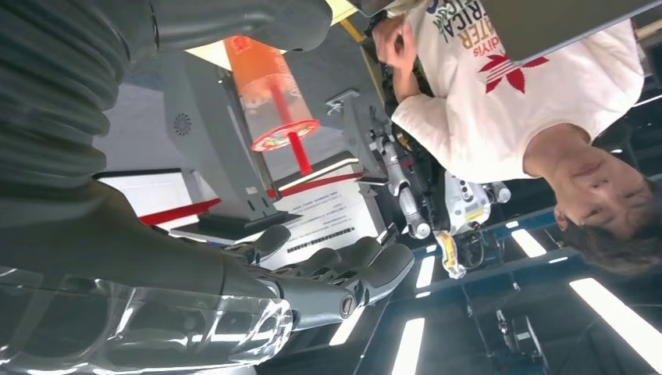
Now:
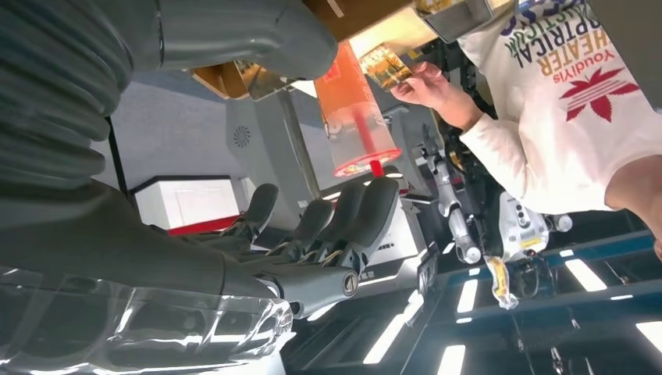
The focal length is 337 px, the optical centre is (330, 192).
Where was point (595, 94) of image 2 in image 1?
[510, 67]
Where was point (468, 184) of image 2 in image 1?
[415, 163]
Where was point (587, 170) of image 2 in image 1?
[505, 140]
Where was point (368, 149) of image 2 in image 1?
[285, 122]
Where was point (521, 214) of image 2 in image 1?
[464, 189]
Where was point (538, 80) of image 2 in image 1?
[460, 53]
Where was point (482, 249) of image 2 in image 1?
[431, 224]
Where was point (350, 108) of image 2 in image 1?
[263, 80]
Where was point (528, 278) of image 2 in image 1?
[475, 249]
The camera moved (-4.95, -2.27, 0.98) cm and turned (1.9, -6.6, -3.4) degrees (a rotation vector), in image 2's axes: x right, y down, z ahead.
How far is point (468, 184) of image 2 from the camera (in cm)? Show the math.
In image 1: (415, 163)
Lens distortion: small
Without the rotation = (415, 163) rotated by (-1.9, 6.6, 3.4) degrees = (459, 180)
Shift in x = 459 − 468 = -9 px, too small to triangulate
Estimated depth ≈ 193.8 cm
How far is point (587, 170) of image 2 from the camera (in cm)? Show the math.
In image 1: (505, 140)
Lens distortion: small
Without the rotation = (505, 140) rotated by (-1.9, 6.6, 3.4) degrees = (559, 160)
Shift in x = 559 − 587 = -28 px
Pixels from centre = 559 − 330 = 229 px
Depth = (focal length × move right − pixels from centre × move ahead) / shift = (337 × (-4.95) − 229 × 0.98) / (-28) = (-1668.15 − 224.42) / (-28) = -1892.57 / (-28) = 67.6 cm
